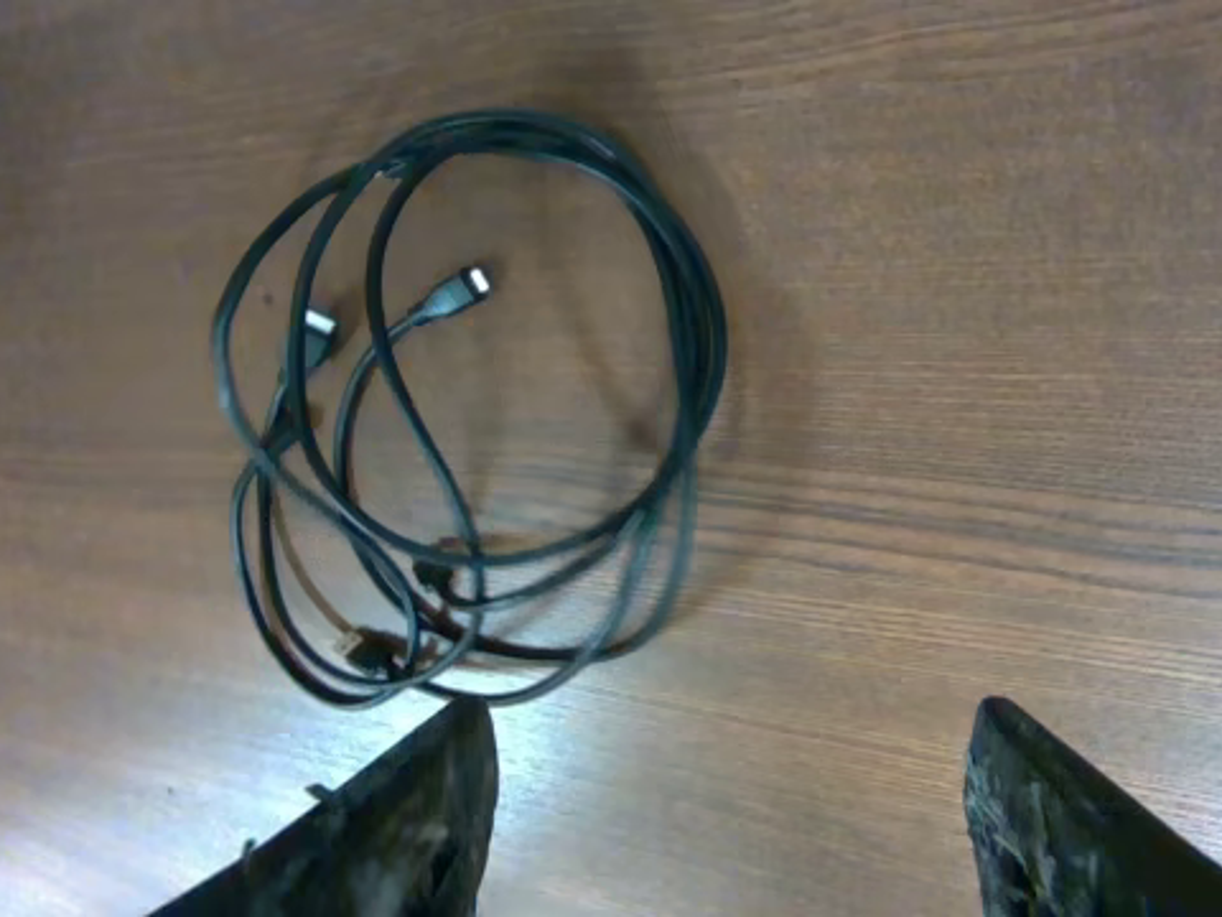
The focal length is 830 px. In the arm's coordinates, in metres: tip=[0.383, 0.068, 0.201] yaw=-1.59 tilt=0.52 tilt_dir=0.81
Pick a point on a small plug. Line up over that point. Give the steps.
Small plug: at (464, 291)
Going straight down, the gripper lands at: (971, 509)
Offset right in the image ≈ -0.213 m
Offset up in the image ≈ 0.082 m
Image right, in the arm's axes = (cos(yaw), sin(yaw)) = (cos(-1.59), sin(-1.59)) = (-0.019, -1.000)
Image up, in the arm's axes = (-sin(yaw), cos(yaw)) = (1.000, -0.019)
Move = offset right × image right + offset up × image up = -0.213 × (-0.019, -1.000) + 0.082 × (1.000, -0.019) = (0.086, 0.211) m
New position = tip + move = (0.383, 0.068) + (0.086, 0.211) = (0.469, 0.279) m
Length of the move = √(0.086² + 0.211²) = 0.228 m
Lined up before moving (within 0.02 m)? 0.228 ≥ 0.02, so no
